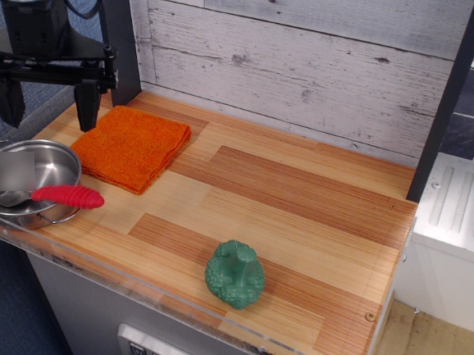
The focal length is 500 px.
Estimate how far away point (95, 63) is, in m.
0.34
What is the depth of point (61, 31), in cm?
33.1
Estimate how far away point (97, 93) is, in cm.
34.6
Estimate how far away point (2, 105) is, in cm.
35.3
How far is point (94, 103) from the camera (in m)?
0.35
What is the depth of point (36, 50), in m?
0.32
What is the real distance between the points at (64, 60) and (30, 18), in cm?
3.4
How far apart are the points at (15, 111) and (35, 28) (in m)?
0.08
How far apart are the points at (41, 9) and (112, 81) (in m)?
0.07
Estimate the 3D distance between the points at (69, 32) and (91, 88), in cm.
4.2
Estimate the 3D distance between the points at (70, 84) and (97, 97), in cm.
2.1
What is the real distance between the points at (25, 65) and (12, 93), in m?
0.03
